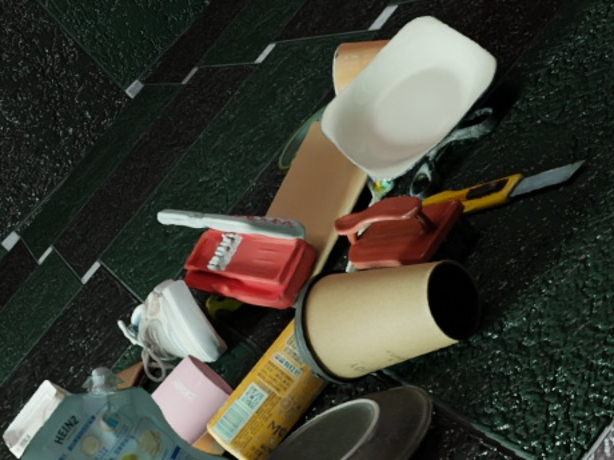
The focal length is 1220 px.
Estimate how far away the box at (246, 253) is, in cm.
127.6
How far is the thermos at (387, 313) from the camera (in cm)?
94.7
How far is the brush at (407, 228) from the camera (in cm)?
105.3
